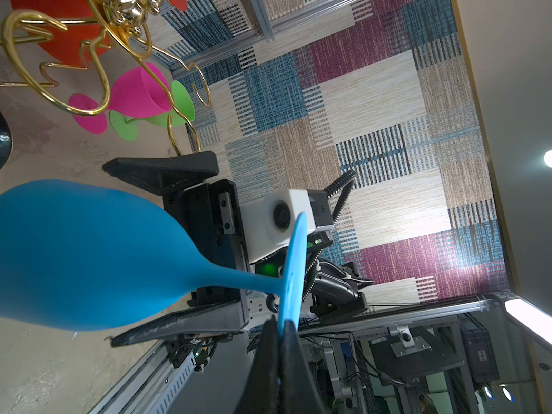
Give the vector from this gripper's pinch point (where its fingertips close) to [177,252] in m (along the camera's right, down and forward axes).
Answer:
(-0.056, -0.025, 0.036)

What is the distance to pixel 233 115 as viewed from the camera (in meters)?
0.865

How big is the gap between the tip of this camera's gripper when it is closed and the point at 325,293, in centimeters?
39.2

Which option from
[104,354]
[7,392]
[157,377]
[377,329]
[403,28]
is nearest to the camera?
[7,392]

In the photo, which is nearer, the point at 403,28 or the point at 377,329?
the point at 403,28

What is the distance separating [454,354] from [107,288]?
879 millimetres

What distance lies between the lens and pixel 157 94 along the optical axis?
0.478m

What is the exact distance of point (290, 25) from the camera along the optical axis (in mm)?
768

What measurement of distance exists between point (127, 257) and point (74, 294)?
2.7cm

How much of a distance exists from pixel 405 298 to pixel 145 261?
91.9 centimetres

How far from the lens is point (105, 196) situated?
5.34 inches

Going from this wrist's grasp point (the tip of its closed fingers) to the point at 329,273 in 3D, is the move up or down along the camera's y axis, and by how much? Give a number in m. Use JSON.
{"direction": "down", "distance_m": 0.073}

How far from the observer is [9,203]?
0.120m

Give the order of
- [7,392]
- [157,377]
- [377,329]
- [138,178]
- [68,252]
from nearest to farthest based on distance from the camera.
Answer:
[68,252] < [138,178] < [7,392] < [157,377] < [377,329]

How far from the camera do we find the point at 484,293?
2.514ft

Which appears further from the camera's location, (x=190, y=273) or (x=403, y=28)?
(x=403, y=28)

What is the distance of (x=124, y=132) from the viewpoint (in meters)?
0.553

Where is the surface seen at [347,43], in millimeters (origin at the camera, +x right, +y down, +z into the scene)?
(238, -510, 754)

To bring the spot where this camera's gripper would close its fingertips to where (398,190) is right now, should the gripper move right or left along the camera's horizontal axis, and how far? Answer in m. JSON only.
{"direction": "right", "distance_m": 0.412}

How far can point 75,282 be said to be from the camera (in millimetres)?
114

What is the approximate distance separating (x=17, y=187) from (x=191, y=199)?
0.114 meters

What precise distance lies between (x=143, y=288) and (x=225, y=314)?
72mm

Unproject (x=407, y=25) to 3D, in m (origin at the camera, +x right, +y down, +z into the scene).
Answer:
(0.420, -0.540, 0.711)

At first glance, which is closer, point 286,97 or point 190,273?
point 190,273

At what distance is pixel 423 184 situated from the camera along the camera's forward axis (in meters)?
0.754

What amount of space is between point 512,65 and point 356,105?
6.030ft

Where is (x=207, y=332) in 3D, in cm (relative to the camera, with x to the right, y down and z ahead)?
(-4.8, 8.2, 16.6)
